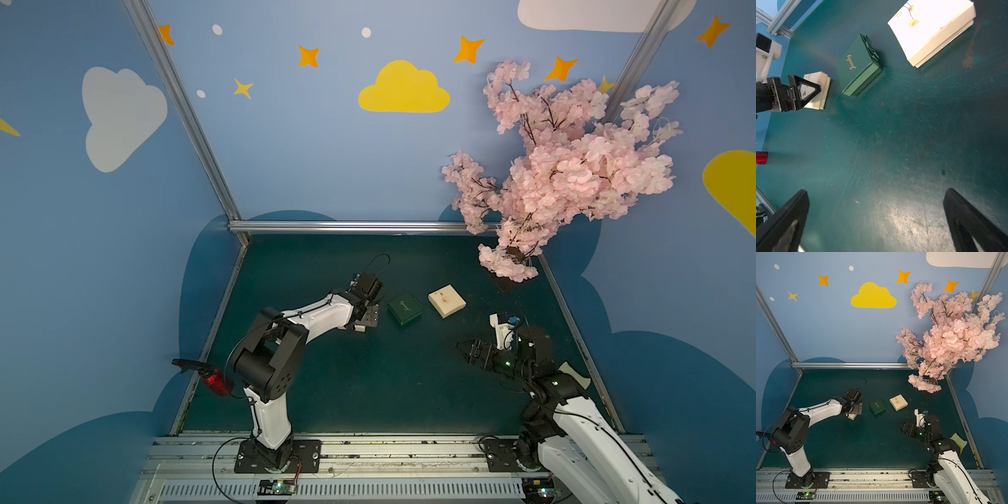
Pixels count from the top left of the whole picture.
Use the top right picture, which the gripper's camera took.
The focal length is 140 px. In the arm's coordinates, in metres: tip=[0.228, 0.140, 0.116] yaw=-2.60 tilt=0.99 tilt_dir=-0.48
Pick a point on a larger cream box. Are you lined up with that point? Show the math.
Larger cream box: at (931, 28)
Where the gripper would land if it went straight down: (931, 189)
Offset right in the picture ≈ 0.036 m
Offset up in the picture ≈ 0.184 m
Picture right, in the arm's axes = (cos(yaw), sin(yaw)) = (cos(-2.60), sin(-2.60)) = (-0.857, -0.516)
Picture up, in the arm's axes = (-sin(yaw), cos(yaw)) = (0.516, -0.857)
Move = offset right · picture right + offset up · picture up = 0.036 · (-0.857, -0.516) + 0.184 · (0.516, -0.857) = (0.064, -0.176) m
Target = tip + move = (0.228, 0.140) + (0.064, -0.176) = (0.292, -0.036) m
Length of the move = √(0.064² + (-0.176)²) = 0.187 m
Lined up (within 0.02 m)? 0.187 ≥ 0.02, so no
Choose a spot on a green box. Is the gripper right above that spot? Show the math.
Green box: at (856, 71)
Where the gripper would land if it went straight down: (931, 189)
Offset right in the picture ≈ -0.100 m
Offset up in the picture ≈ 0.186 m
Picture right, in the arm's axes = (cos(yaw), sin(yaw)) = (cos(-2.60), sin(-2.60)) = (-0.857, -0.516)
Picture up, in the arm's axes = (-sin(yaw), cos(yaw)) = (0.516, -0.857)
Move = offset right · picture right + offset up · picture up = -0.100 · (-0.857, -0.516) + 0.186 · (0.516, -0.857) = (0.182, -0.108) m
Target = tip + move = (0.228, 0.140) + (0.182, -0.108) = (0.410, 0.032) m
Length of the move = √(0.182² + (-0.108)²) = 0.212 m
Lined up (within 0.02 m)? 0.212 ≥ 0.02, so no
